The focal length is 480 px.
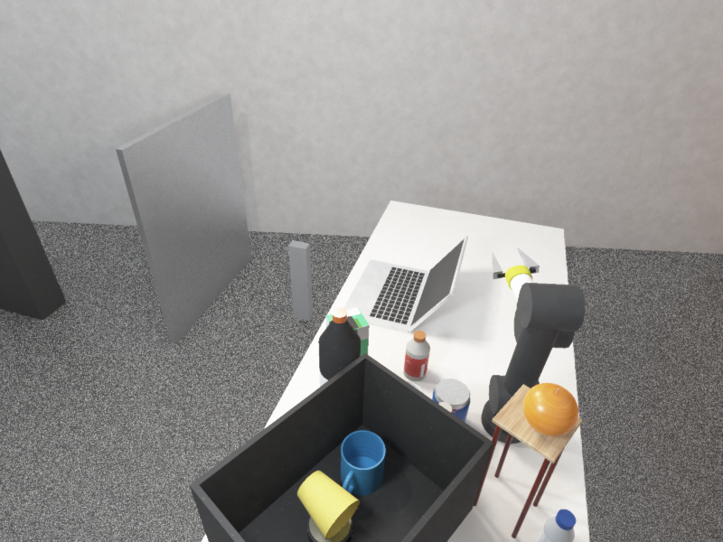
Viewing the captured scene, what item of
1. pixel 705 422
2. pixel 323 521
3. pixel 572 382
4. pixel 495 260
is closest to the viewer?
pixel 323 521

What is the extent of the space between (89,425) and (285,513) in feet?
5.455

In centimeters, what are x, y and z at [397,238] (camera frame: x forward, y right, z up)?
(175.6, 13.2, 11.8)

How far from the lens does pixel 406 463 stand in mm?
1015

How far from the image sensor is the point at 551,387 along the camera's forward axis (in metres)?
0.753

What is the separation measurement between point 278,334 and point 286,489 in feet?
5.740

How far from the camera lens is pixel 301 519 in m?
0.914

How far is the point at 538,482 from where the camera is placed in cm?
78.8

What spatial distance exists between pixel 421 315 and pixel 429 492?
0.480 m

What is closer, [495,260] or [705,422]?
[495,260]

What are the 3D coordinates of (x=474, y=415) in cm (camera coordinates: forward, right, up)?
(112.6, 26.6, -34.1)

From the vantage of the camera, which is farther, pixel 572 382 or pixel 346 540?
pixel 572 382

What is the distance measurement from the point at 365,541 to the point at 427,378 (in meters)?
0.434

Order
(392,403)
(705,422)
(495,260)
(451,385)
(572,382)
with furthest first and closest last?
1. (705,422)
2. (572,382)
3. (495,260)
4. (451,385)
5. (392,403)

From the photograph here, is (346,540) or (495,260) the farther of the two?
(495,260)

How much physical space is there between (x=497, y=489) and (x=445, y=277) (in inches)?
22.72

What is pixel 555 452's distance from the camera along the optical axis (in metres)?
0.745

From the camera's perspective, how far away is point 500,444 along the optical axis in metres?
1.063

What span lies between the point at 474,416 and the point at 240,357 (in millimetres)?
1674

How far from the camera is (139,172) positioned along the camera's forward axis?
2.063 m

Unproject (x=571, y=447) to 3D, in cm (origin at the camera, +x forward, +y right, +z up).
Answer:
(106.2, 46.9, -39.4)

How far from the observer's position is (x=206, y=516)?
2.451ft

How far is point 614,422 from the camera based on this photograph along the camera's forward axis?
2.255m
